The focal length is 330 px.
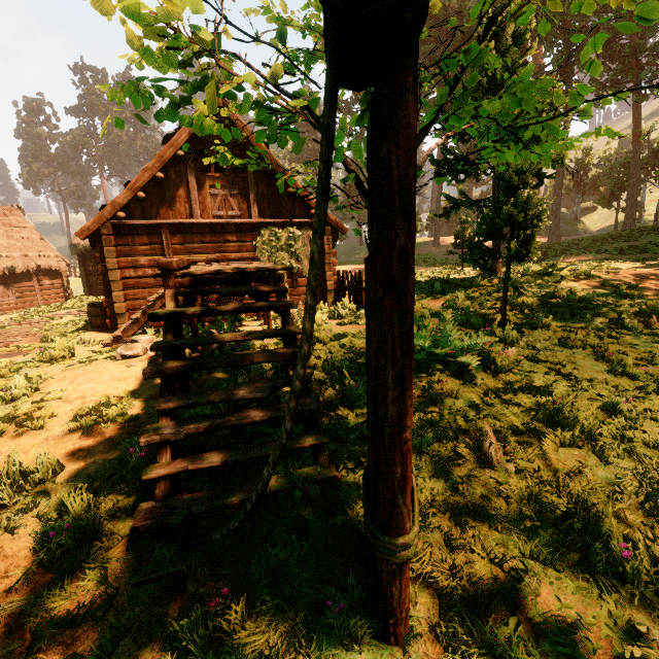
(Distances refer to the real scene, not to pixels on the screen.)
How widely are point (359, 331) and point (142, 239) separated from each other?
873cm

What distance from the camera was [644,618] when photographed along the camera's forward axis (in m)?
1.87

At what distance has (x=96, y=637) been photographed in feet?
7.04

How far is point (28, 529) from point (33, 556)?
13.8 inches

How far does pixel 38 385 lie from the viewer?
18.9 ft

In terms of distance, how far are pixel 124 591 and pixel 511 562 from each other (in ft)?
8.97

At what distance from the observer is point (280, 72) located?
77.9 inches

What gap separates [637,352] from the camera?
236 inches

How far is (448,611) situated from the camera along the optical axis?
2.01 meters

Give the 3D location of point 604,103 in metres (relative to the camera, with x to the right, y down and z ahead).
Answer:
(2.67, -2.19, 3.19)

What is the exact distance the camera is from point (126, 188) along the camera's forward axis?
34.9ft

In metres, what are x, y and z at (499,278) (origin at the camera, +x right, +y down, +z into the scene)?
(6.39, -1.91, 12.36)

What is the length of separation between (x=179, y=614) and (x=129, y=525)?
112cm

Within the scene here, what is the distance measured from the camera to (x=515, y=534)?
242cm

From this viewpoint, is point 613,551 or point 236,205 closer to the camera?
point 613,551

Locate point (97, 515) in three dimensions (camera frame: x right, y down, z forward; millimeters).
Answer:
(-2051, 1642, 2910)

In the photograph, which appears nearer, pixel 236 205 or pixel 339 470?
pixel 339 470

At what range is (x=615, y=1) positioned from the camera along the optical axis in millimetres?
1052

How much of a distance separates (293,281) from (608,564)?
40.2 feet

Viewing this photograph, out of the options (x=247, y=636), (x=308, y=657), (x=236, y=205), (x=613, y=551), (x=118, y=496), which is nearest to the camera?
(x=308, y=657)

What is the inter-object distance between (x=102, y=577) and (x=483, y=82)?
14.1 metres

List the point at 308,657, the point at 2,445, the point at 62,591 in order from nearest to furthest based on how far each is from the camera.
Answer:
the point at 308,657
the point at 62,591
the point at 2,445

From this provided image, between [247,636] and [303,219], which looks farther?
[303,219]
